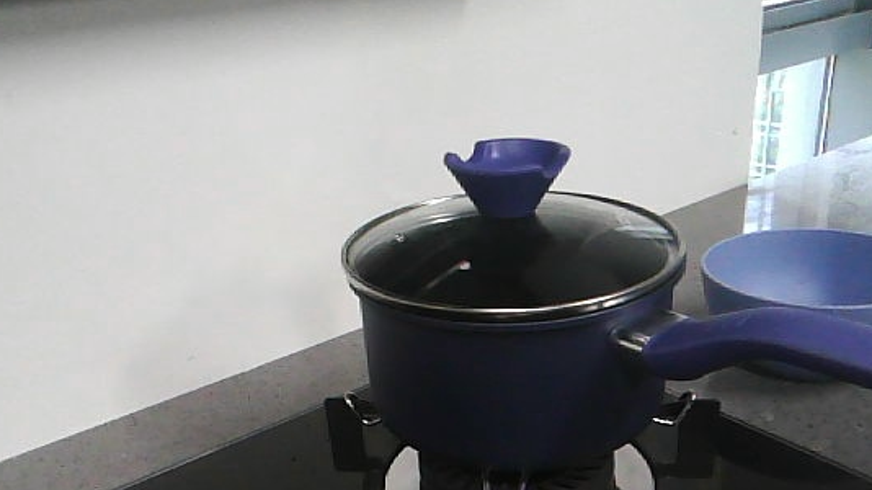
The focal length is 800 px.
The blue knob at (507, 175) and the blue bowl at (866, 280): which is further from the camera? blue bowl
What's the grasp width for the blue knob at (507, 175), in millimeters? 46
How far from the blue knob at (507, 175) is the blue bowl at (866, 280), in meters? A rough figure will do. 0.36
